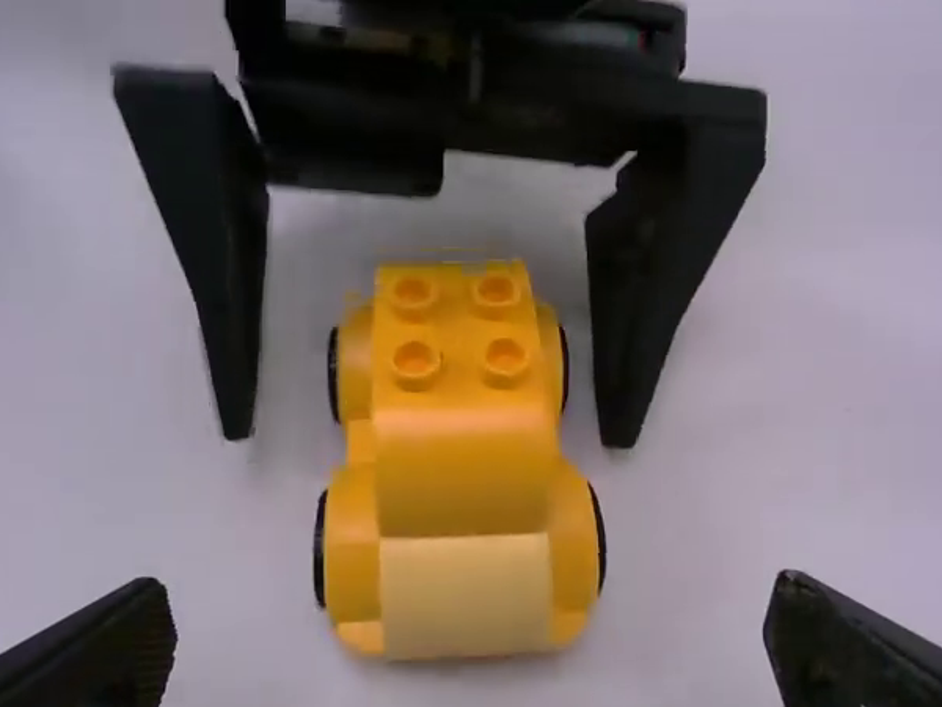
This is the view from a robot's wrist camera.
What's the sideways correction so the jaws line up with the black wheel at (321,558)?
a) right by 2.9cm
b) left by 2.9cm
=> b
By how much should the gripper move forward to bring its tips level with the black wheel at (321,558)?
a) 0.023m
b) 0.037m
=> a
